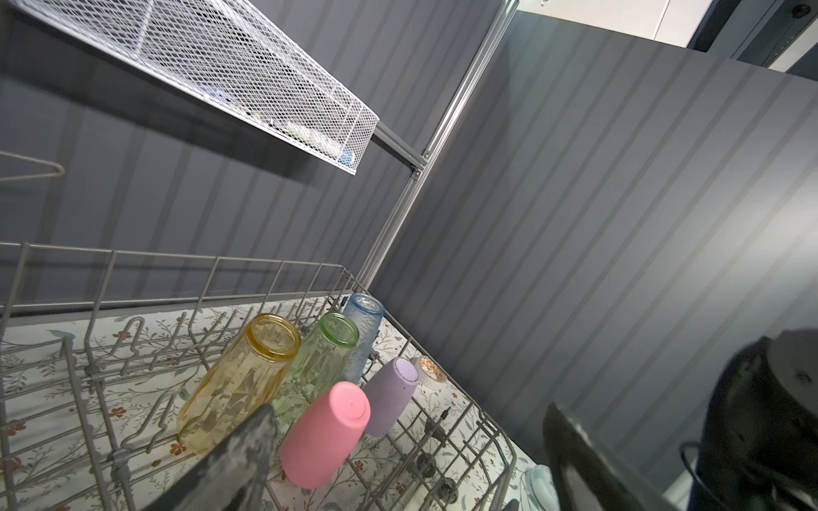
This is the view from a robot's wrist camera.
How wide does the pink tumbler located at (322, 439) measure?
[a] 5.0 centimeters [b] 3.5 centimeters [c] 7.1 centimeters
[c] 7.1 centimeters

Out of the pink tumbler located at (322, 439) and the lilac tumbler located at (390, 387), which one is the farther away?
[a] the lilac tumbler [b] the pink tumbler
[a] the lilac tumbler

